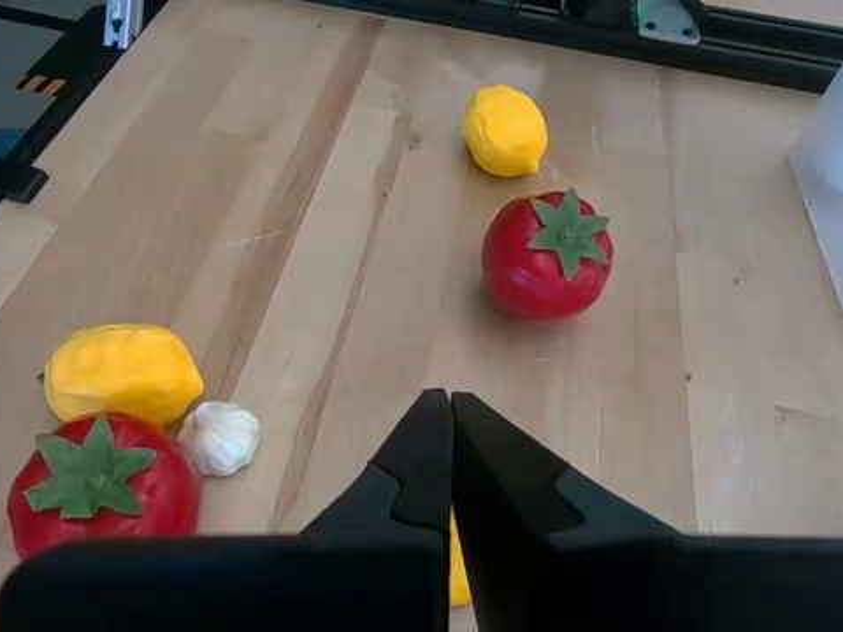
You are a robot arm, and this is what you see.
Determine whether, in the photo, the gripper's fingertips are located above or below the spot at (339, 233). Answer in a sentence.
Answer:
The gripper's fingertips appear below the spot at (339, 233) in the photo.
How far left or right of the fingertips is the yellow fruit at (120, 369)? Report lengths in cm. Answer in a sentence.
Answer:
The lateral move that lines the hand up with the yellow fruit at (120, 369) is 13 cm to the left.
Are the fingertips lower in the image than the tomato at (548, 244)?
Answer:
Yes.
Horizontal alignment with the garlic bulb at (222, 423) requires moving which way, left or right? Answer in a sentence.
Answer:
The garlic bulb at (222, 423) is positioned to the gripper's left.
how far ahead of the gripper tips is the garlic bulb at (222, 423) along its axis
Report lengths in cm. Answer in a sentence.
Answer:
Along the gripper's pointing direction, the garlic bulb at (222, 423) lies ahead of the fingertips by 13 cm.
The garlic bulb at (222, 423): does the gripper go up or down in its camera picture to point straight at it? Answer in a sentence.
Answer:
In the wrist camera frame, the gripper points at the garlic bulb at (222, 423) by going down.
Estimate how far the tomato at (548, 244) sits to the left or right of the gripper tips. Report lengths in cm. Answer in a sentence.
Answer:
Compared with the fingertips, the tomato at (548, 244) sits off to the side by 6 cm to the right.
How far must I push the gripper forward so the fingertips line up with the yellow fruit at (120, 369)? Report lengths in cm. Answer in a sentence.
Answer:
The along-axis distance from the fingertips to the yellow fruit at (120, 369) works out to 13 cm.
